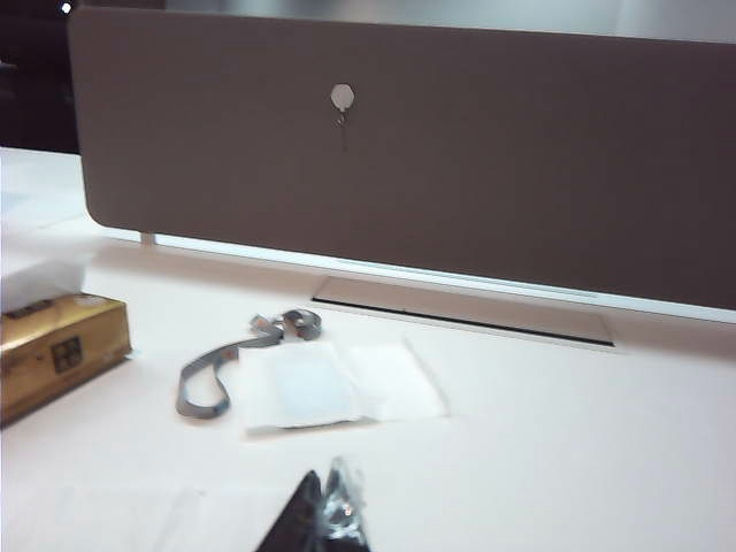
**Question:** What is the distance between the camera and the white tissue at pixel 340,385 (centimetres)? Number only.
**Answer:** 48.0

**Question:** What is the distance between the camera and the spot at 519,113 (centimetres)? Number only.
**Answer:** 66.0

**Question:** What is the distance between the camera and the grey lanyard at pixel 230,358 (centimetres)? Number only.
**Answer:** 50.9

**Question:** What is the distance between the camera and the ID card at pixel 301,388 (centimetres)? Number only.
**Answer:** 46.8

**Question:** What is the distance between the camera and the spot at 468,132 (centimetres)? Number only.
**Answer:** 68.0

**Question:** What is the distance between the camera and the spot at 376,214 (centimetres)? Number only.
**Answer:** 74.2

